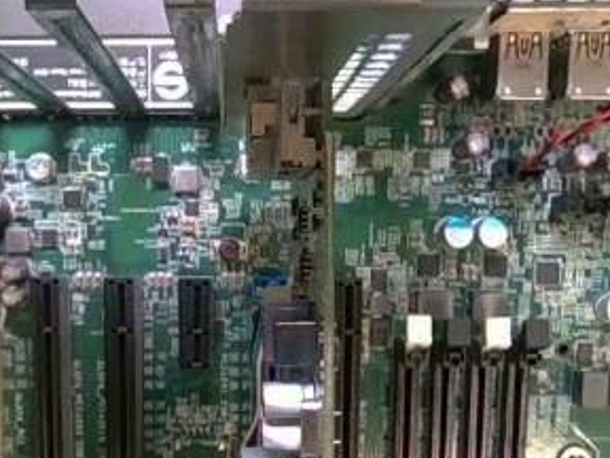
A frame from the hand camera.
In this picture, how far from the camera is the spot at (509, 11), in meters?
That's 0.208 m.

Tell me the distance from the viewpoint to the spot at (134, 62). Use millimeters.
I'd say 167 mm.

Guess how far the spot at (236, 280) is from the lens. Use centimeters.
Roughly 23.3 cm.

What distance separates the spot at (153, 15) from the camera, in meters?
About 0.139 m from the camera.

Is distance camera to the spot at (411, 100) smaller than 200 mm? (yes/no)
No

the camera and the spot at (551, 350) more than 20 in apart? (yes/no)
No

